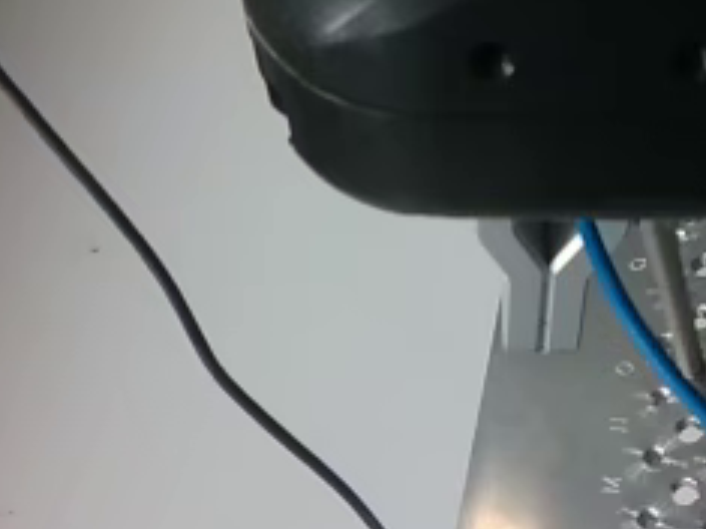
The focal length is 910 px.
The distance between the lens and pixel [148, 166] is 1.151 m.
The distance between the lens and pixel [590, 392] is 0.300 m.
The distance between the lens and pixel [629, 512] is 0.277 m.
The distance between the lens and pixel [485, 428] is 0.310 m.
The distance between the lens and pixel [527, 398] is 0.308 m.
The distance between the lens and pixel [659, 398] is 0.291 m.
